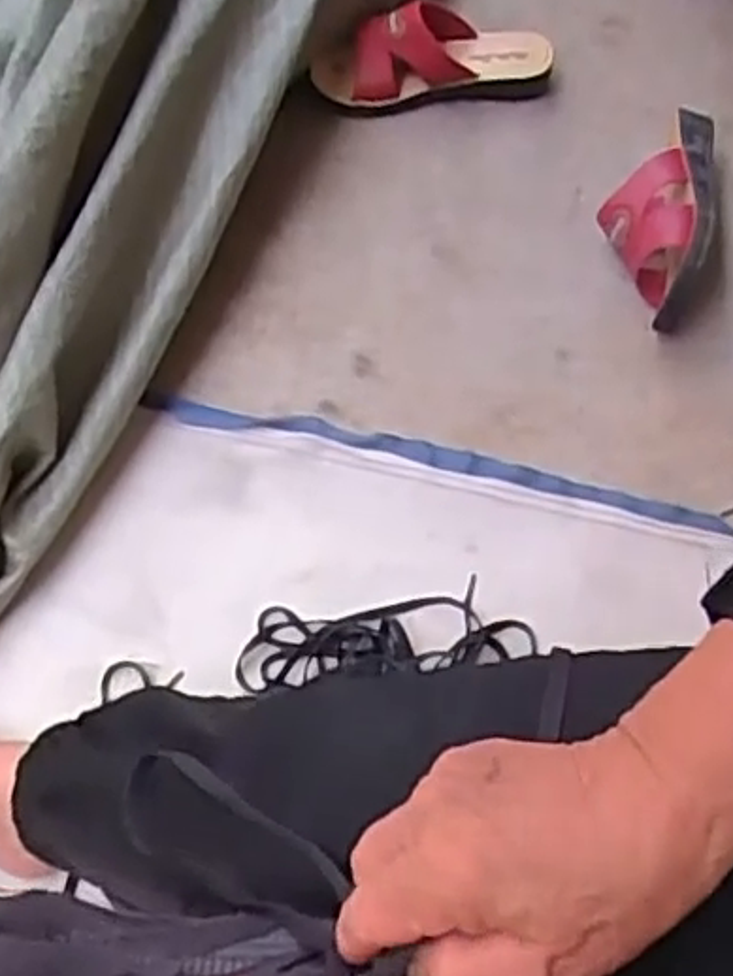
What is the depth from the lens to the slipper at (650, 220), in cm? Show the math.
Edge pixels: (679, 109), (677, 324)
Real span parallel to the image plane ≈ 18.9 cm
Span in pixels = √((679 - 677)² + (324 - 109)²) = 215 px
Focal length ≈ 1090 px
Distance from the camera = focal length · real span / span in pixels = 1090 · 18.9 / 215 = 95.8 cm
